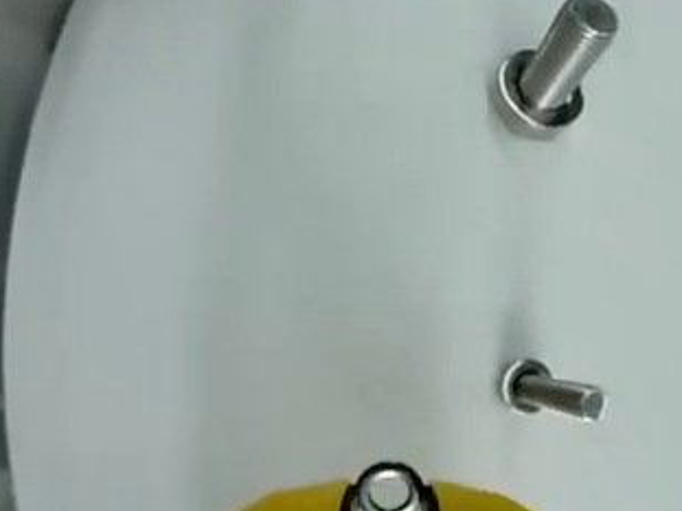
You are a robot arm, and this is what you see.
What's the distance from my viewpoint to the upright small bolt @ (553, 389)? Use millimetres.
Its depth is about 120 mm.

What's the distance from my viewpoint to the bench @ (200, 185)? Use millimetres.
Its depth is about 177 mm.

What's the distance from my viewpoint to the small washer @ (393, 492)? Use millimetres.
Its depth is about 119 mm.

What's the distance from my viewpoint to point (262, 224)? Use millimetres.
Its depth is about 173 mm.

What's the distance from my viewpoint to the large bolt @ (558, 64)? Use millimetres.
Its depth is about 133 mm.

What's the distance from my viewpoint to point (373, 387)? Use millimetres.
Its depth is about 160 mm.

